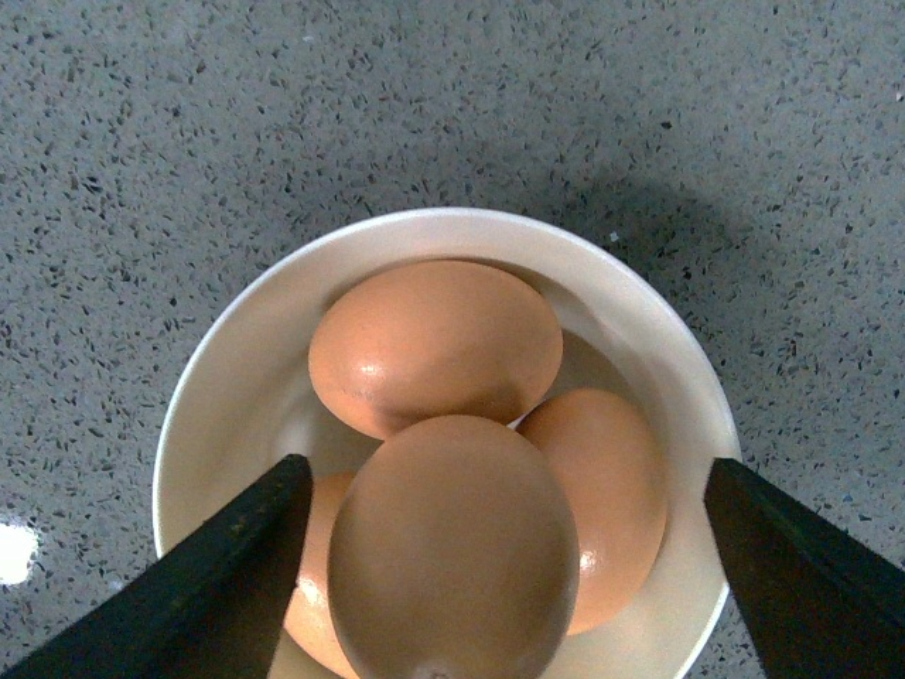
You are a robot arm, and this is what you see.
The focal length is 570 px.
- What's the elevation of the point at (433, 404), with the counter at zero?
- Its height is 0.046 m.
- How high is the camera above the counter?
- It's 0.162 m up.
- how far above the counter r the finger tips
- The drop is 0.062 m.
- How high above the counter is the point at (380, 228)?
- It's 0.050 m up.
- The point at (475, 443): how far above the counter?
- Its height is 0.068 m.
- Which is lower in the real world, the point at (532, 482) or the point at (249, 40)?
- It's the point at (249, 40).
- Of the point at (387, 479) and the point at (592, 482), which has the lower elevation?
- It's the point at (592, 482).
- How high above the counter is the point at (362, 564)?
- Its height is 0.077 m.
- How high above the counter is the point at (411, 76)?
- It's 0.000 m up.
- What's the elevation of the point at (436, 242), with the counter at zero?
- Its height is 0.043 m.
